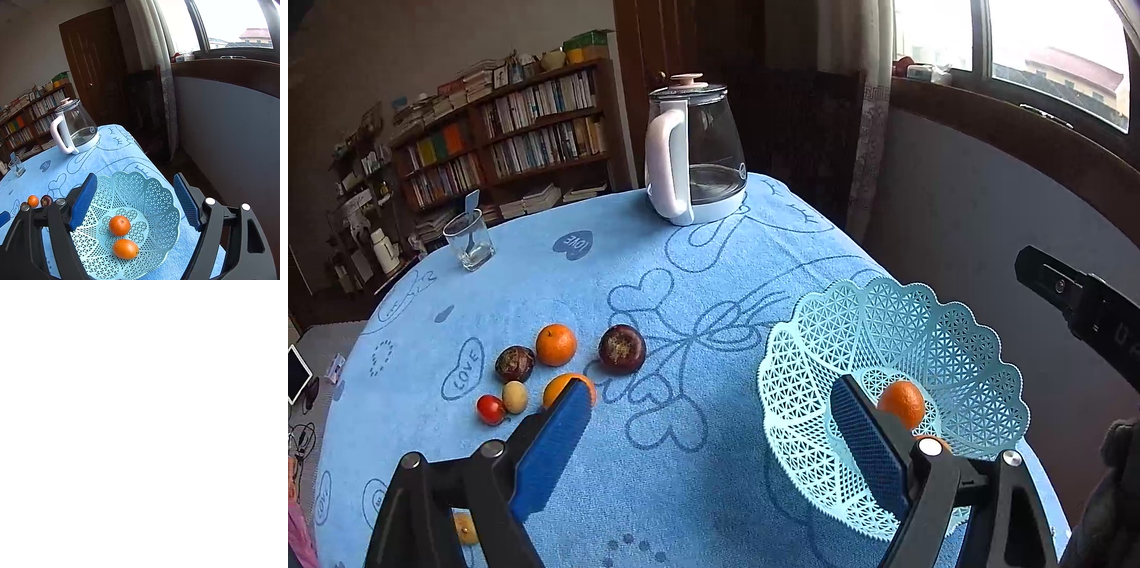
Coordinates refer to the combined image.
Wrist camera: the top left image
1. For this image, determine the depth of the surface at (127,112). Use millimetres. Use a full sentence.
The distance between the lens and the surface at (127,112) is 1956 mm.
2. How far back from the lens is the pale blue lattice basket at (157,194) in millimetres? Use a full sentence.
The range from the camera to the pale blue lattice basket at (157,194) is 227 mm.
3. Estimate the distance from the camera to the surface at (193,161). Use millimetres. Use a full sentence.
From the viewpoint of this photo, the surface at (193,161) is 1075 mm away.
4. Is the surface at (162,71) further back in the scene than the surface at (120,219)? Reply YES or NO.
YES
